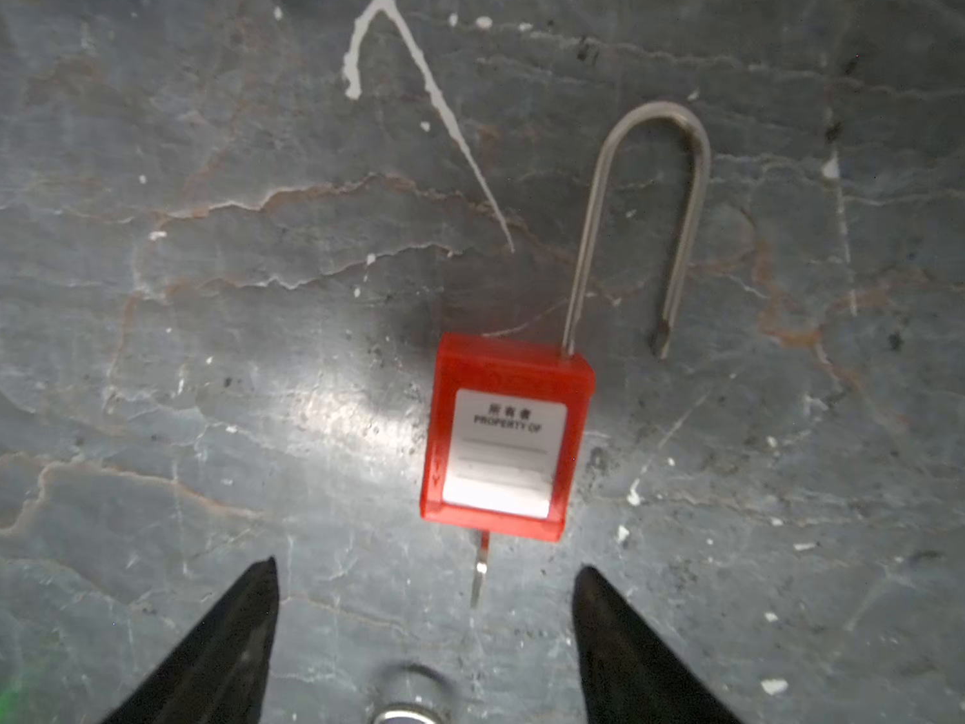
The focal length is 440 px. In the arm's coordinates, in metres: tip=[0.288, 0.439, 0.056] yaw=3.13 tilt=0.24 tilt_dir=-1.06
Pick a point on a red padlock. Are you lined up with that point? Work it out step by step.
Red padlock: at (510, 399)
Where the gripper would land: (431, 512)
Gap right in the image ≈ 0.020 m
Gap up in the image ≈ 0.031 m
Image right, in the arm's axes = (cos(yaw), sin(yaw)) = (cos(3.13), sin(3.13)) = (-1.000, 0.012)
Image up, in the arm's axes = (-sin(yaw), cos(yaw)) = (-0.012, -1.000)
Move = gap right × image right + gap up × image up = 0.020 × (-1.000, 0.012) + 0.031 × (-0.012, -1.000) = (-0.020, -0.031) m
Target = tip + move = (0.288, 0.439) + (-0.020, -0.031) = (0.268, 0.408) m
Distance to move = √((-0.020)² + (-0.031)²) = 0.037 m
Lined up (within 0.02 m)? 0.037 ≥ 0.02, so no
